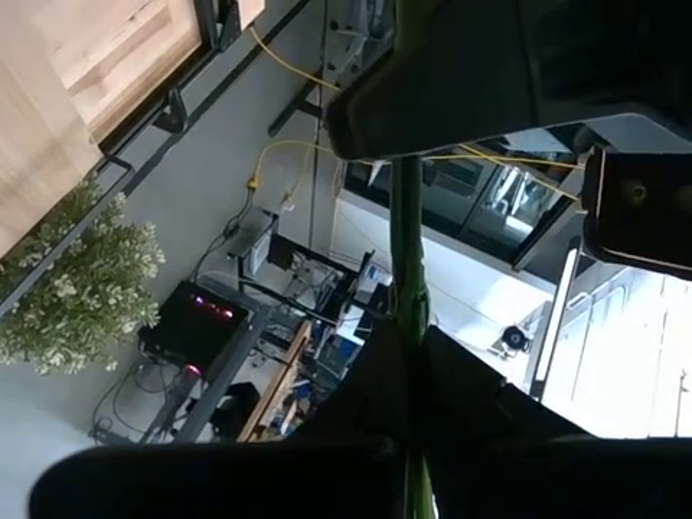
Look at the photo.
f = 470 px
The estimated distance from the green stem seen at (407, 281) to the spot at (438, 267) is 211.3 inches.
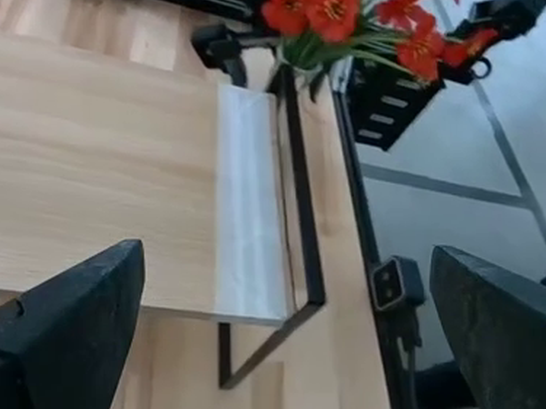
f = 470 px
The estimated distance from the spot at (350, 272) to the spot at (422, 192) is 64.1 inches.
